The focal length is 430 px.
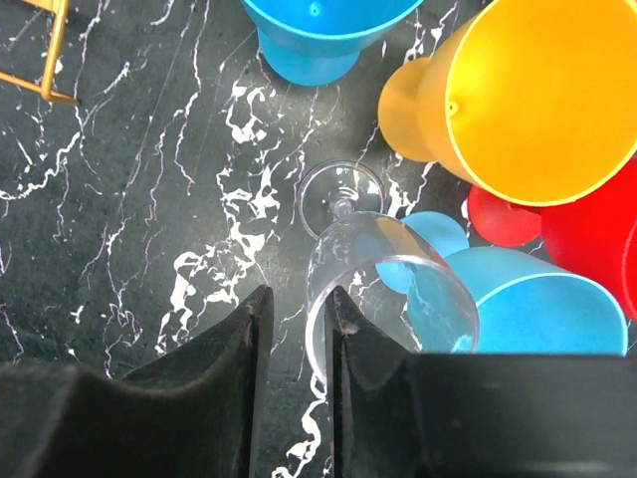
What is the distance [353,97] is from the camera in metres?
0.32

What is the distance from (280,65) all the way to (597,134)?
205 millimetres

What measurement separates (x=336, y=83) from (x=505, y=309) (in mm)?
192

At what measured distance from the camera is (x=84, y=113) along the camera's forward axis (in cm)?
30.6

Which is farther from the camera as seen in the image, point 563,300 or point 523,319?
point 523,319

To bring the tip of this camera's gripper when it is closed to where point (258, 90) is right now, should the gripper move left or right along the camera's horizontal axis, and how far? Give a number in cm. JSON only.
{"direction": "left", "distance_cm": 3.6}

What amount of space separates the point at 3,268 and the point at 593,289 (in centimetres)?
38.9

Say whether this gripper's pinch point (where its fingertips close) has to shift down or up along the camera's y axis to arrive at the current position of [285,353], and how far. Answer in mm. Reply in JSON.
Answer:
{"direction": "down", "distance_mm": 77}

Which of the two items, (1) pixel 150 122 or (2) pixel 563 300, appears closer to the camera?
(2) pixel 563 300

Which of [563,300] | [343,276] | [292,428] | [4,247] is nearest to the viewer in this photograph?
[343,276]

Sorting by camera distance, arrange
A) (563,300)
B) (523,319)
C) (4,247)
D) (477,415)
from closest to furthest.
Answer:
(477,415) < (563,300) < (523,319) < (4,247)

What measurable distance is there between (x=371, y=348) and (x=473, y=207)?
0.28 metres

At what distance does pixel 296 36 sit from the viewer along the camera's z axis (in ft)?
0.51

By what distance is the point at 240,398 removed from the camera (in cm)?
10.5

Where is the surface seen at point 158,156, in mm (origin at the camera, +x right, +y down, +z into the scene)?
(-117, -60, 317)

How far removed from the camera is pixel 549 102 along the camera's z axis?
0.22 metres

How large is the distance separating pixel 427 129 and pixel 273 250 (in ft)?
0.58

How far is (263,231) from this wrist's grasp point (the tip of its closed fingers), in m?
0.19

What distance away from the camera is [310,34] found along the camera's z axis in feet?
0.50

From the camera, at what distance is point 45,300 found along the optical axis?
1.107ft

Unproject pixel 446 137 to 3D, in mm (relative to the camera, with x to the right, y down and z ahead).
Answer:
(50, -40, 169)

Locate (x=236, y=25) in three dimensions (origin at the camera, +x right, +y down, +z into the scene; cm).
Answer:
(-5.7, -14.8, 29.9)

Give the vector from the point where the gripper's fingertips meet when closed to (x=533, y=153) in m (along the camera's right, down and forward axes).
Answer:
(0.117, -0.062, 0.069)

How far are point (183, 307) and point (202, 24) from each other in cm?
21.0

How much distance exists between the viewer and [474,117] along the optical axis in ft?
0.86

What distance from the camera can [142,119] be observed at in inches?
12.19

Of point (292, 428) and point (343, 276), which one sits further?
point (292, 428)
